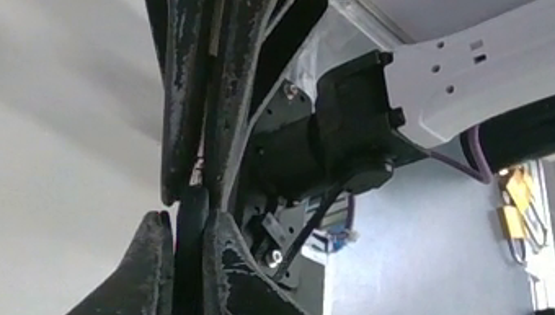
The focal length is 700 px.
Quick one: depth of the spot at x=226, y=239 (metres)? 0.124
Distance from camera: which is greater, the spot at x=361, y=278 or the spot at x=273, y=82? spot at x=361, y=278
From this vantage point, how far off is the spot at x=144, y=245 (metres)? 0.119
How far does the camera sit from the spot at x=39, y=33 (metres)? 0.482
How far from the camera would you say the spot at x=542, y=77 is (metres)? 0.448
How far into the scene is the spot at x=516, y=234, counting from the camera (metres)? 0.917
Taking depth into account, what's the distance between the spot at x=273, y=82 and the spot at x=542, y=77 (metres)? 0.315
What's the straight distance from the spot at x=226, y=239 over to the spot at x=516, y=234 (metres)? 0.853
